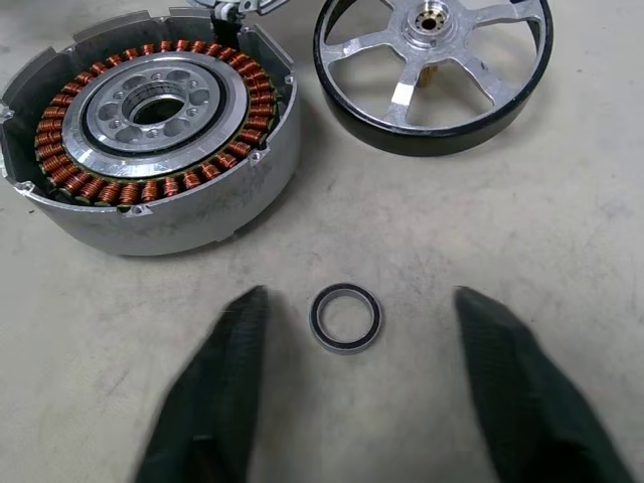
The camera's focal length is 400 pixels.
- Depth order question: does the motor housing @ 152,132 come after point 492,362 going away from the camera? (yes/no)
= yes
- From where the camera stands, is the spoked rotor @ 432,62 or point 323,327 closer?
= point 323,327
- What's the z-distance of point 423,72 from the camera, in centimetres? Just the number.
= 14.3
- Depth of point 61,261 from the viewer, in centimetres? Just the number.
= 12.4
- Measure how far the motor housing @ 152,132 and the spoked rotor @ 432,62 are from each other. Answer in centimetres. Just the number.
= 9.1
